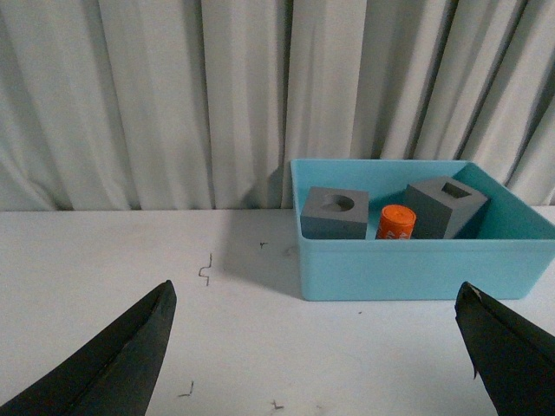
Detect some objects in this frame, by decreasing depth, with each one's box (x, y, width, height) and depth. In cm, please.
- gray curtain: [0, 0, 555, 211], 52.4 cm
- gray foam block: [405, 176, 83, 63], 48.8 cm
- orange pill bottle: [375, 205, 41, 34], 45.7 cm
- gray foam block: [300, 186, 69, 53], 45.6 cm
- teal storage bin: [291, 159, 264, 142], 43.0 cm

